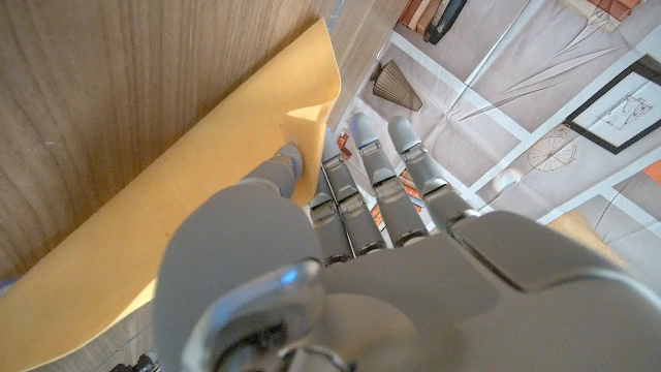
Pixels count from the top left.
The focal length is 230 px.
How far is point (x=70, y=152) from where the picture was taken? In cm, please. 15.4 centimetres
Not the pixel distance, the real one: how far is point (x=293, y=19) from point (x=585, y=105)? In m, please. 0.505 metres
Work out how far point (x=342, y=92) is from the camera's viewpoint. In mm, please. 502 millimetres
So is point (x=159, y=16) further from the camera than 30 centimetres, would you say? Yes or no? no
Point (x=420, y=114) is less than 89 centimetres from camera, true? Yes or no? yes
